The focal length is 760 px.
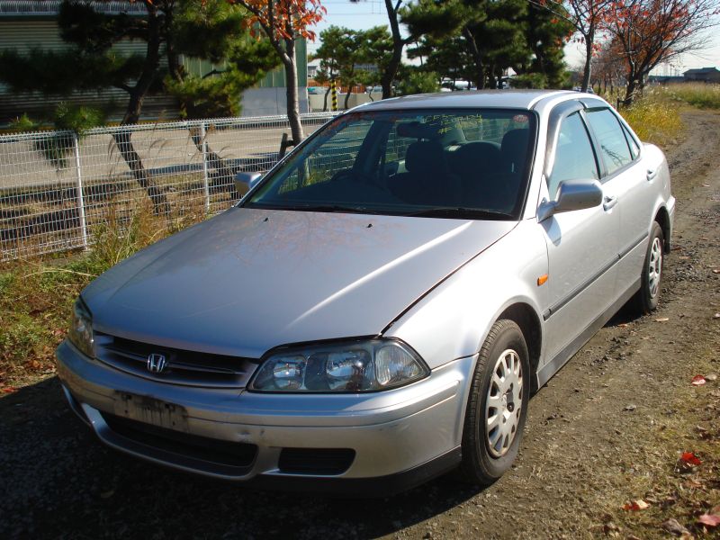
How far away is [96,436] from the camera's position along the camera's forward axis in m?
3.12

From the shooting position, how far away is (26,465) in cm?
361

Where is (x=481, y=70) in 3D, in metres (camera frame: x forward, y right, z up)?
(22.17, 3.53, 5.82)

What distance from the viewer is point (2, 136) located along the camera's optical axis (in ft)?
22.0

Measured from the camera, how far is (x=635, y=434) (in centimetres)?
375

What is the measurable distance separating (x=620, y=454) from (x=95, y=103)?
8292 mm

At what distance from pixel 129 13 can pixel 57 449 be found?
9598 mm

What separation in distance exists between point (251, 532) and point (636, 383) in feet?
8.17

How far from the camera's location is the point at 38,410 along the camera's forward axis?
14.0 feet

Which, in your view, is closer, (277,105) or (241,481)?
(241,481)

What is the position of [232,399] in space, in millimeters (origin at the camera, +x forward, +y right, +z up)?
(2727, -457, -464)

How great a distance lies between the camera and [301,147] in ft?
15.8

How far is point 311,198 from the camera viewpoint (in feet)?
13.9

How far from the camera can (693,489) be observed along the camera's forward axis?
321cm

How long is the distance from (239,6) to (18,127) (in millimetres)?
3345

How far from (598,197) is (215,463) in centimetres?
223

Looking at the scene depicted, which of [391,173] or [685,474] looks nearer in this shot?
[685,474]

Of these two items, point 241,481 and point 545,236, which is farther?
point 545,236

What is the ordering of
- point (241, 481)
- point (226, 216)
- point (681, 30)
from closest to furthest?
point (241, 481)
point (226, 216)
point (681, 30)

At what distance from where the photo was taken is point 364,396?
2.68 m

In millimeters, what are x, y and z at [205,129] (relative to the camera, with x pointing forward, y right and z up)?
(8469, -1721, 1570)

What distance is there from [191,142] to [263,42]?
14.8 ft

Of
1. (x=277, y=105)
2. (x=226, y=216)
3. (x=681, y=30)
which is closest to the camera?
(x=226, y=216)
